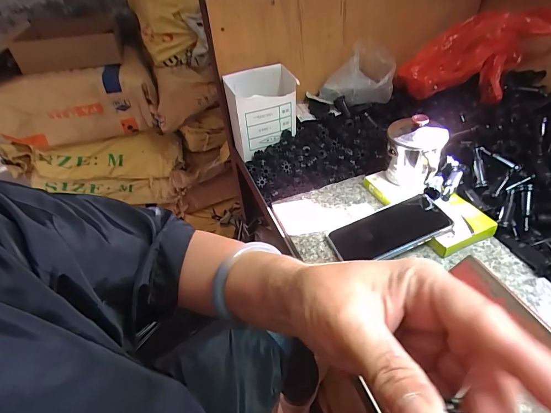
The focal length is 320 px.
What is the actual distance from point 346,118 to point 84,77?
2.581ft

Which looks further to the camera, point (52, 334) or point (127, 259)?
point (127, 259)

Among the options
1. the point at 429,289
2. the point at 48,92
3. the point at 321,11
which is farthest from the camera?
the point at 48,92

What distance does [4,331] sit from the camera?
174 millimetres

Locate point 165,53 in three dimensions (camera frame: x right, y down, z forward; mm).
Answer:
(-345, -480, 1003)

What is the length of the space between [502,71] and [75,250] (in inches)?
31.37

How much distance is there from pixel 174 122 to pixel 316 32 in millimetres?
574

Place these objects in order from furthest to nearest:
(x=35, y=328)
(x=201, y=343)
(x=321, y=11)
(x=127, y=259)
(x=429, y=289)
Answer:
(x=321, y=11) > (x=201, y=343) > (x=127, y=259) > (x=35, y=328) > (x=429, y=289)

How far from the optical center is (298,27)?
22.88 inches

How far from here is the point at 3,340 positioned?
172 mm

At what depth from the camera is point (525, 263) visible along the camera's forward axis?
1.350 ft

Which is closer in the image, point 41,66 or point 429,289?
point 429,289

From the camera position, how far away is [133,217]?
0.30 meters

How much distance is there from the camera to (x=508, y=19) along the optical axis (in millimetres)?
590

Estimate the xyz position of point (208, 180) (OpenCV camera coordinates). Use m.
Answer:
(-0.276, -0.106, 1.313)

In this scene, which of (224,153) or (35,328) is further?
(224,153)

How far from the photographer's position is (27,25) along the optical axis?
3.768 feet

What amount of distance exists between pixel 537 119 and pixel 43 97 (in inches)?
45.15

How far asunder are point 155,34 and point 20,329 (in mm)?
961

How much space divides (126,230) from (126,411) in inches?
5.73

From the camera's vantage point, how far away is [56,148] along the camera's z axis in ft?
3.21

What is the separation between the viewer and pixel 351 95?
64.4 centimetres

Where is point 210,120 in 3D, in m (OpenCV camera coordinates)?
(-0.224, -0.298, 1.101)
